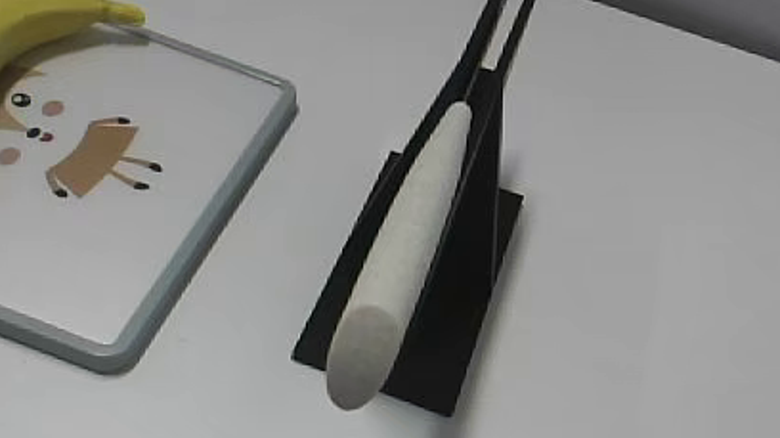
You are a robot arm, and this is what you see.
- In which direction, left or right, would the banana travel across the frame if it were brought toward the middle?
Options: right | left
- right
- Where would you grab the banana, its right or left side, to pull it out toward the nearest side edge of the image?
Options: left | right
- left
